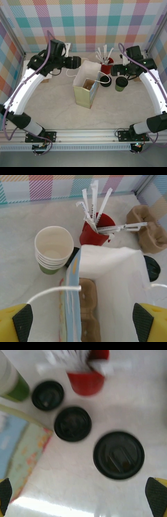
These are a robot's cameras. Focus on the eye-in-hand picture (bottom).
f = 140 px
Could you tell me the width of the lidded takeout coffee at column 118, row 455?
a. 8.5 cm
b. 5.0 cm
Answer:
a
